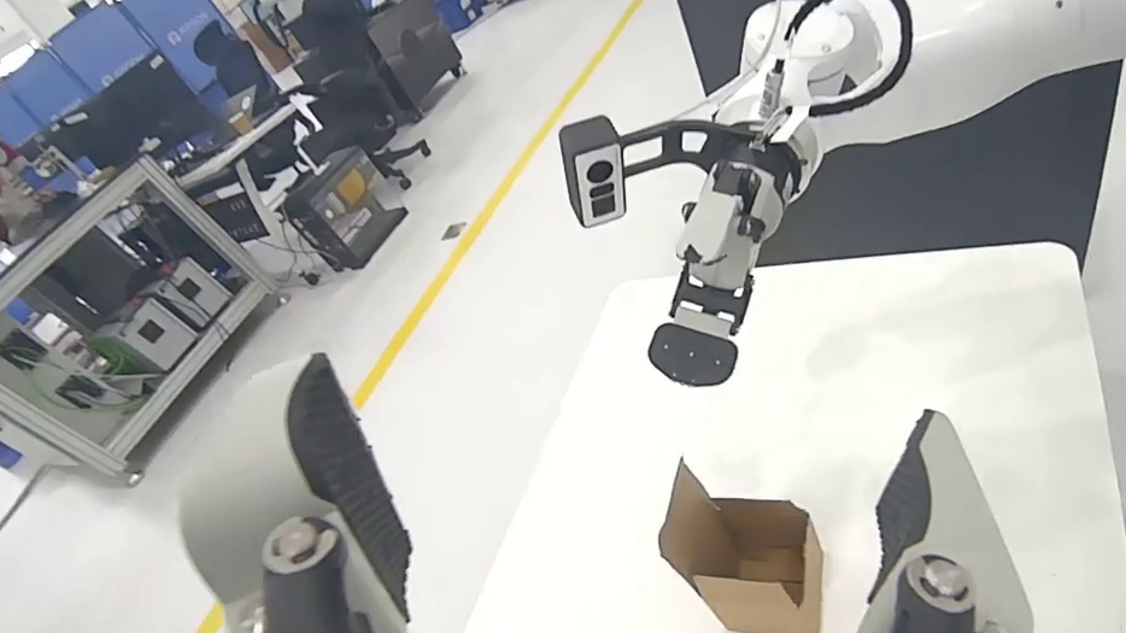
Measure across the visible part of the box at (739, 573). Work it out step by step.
True span ≈ 11.0 cm
Endpoints: (721, 621), (768, 499)
Apparent span = √((768 - 721)² + (621 - 499)²) = 131 px
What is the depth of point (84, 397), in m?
2.428
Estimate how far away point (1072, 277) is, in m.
0.602
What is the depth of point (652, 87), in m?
3.054
